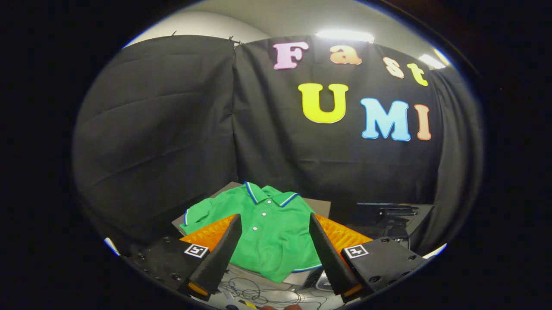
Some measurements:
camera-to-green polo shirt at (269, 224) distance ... 30.7 cm.
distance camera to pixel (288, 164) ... 99.7 cm.
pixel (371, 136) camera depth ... 75.4 cm.
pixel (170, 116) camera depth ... 56.5 cm.
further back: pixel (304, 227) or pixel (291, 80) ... Pixel (291, 80).
